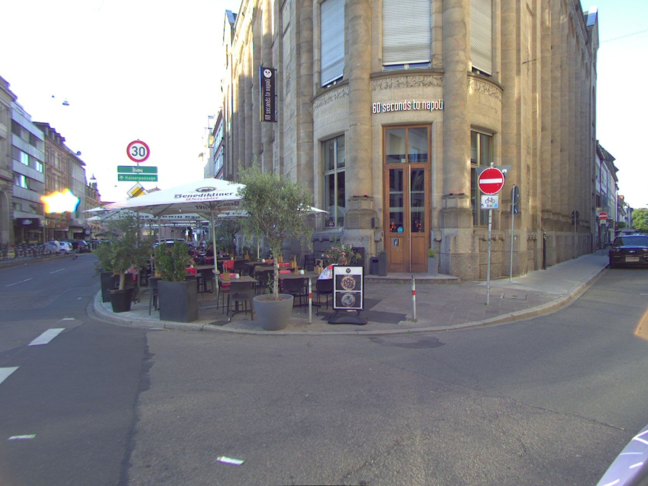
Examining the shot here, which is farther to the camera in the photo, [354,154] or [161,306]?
[354,154]

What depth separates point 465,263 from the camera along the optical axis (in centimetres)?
1346

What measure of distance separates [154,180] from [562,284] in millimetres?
12450

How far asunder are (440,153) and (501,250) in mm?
4390

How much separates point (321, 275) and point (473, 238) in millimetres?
6930

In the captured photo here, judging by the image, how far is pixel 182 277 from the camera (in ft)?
30.4

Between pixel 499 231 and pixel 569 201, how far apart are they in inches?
616

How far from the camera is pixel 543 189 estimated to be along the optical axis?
18698mm

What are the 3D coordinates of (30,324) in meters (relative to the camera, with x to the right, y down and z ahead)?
(-5.93, 1.59, 8.16)

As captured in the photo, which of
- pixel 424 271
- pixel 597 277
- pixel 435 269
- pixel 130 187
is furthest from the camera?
pixel 597 277

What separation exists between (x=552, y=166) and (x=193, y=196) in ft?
75.3

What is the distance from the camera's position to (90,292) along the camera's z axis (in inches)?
544

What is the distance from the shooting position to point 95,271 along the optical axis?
11007 millimetres

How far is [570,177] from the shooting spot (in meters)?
29.4

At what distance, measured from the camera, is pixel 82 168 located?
79.7 m

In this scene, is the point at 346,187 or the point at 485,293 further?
the point at 346,187

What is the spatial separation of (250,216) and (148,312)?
11.8 feet

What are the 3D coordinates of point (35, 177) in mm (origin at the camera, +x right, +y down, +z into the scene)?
(-39256, -8562, 54594)

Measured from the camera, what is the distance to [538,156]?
17927mm

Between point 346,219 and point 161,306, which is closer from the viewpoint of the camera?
point 161,306

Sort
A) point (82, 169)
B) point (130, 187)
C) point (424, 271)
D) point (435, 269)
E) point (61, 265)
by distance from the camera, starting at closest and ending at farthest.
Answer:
point (130, 187) → point (435, 269) → point (424, 271) → point (61, 265) → point (82, 169)

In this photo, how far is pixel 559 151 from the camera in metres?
23.9

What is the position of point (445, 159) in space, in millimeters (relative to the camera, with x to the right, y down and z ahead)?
(4216, -2794, 13922)
